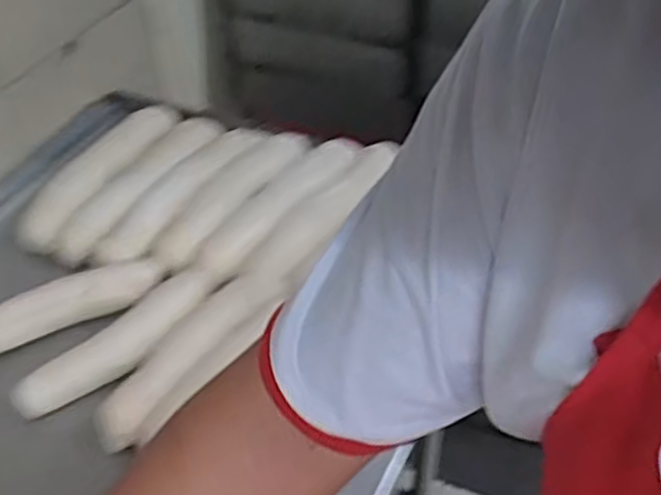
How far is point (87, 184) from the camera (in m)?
0.939
